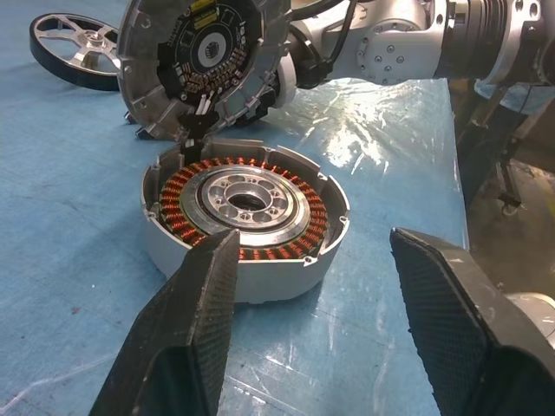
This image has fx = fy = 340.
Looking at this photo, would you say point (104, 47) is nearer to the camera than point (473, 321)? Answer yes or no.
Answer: no
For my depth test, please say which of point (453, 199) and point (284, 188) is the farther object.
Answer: point (453, 199)
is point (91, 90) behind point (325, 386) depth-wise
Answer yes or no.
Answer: yes
